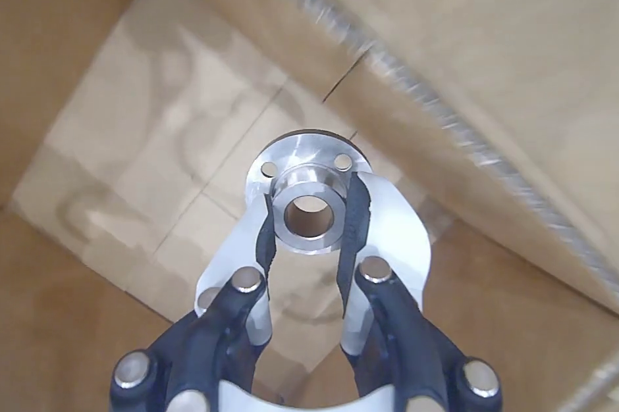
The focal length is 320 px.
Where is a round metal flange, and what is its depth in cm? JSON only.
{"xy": [303, 170], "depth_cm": 12.6}
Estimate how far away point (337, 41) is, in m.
0.094
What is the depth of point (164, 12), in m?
0.218
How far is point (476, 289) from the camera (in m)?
0.191
